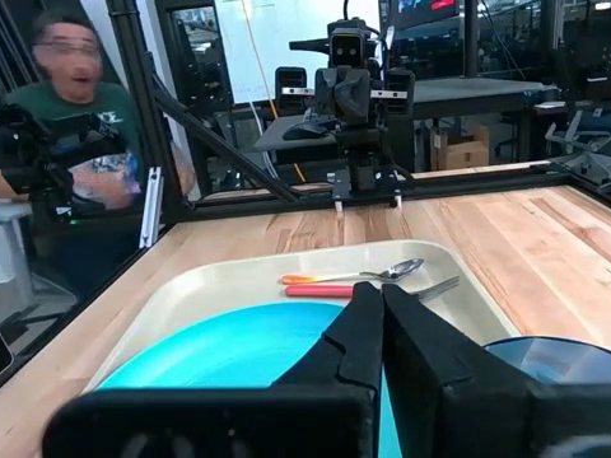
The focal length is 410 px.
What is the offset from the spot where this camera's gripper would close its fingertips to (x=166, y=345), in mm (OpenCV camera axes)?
(-137, 79, 250)

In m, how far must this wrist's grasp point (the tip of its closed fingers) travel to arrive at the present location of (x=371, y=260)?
0.423

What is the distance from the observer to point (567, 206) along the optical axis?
610 millimetres

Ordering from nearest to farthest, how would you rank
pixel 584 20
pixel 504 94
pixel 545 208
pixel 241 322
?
1. pixel 241 322
2. pixel 545 208
3. pixel 504 94
4. pixel 584 20

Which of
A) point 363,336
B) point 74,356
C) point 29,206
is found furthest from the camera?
point 29,206

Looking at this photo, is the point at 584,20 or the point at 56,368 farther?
the point at 584,20

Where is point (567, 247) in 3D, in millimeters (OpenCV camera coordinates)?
(331, 23, 490)

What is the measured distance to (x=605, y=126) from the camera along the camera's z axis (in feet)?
10.142

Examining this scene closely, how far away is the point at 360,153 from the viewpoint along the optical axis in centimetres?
71.9

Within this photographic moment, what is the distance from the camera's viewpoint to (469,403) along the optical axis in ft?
0.160

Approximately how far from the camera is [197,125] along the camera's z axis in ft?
2.413

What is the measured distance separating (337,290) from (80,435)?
434 millimetres

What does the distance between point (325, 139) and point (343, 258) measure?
611 mm

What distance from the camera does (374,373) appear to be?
6.1cm

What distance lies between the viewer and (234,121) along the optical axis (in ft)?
11.951

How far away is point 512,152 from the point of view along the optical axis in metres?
3.327

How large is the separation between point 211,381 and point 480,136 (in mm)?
3492

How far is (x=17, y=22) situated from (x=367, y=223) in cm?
293.3

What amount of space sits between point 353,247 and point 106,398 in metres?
0.510

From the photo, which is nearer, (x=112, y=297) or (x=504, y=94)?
(x=112, y=297)

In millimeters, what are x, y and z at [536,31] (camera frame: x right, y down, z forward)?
(1809, -1554, 3048)

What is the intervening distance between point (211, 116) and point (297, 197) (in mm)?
3265

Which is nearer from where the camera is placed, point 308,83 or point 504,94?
point 308,83

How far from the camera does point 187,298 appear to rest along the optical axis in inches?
19.48

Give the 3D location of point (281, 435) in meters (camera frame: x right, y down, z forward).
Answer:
(-0.002, 0.018, 0.036)

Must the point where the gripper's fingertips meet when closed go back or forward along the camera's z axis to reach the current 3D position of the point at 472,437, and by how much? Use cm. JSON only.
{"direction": "back", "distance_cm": 6.0}

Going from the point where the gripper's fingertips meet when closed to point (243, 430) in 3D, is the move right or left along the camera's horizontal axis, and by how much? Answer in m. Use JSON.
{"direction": "left", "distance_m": 0.027}
